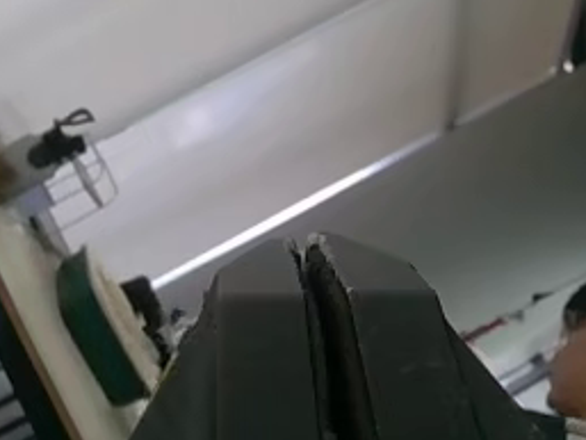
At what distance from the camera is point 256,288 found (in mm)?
81

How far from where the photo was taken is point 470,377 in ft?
0.236

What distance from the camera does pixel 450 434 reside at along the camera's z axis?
0.066 m

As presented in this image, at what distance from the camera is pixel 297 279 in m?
0.085

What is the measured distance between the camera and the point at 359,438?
6.7 centimetres

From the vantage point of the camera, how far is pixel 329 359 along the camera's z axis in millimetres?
77

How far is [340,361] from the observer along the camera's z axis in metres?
0.074

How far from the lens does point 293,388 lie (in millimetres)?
69

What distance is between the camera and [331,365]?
2.99 inches

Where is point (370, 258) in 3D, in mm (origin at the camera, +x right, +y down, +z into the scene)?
(7, 4, 89)
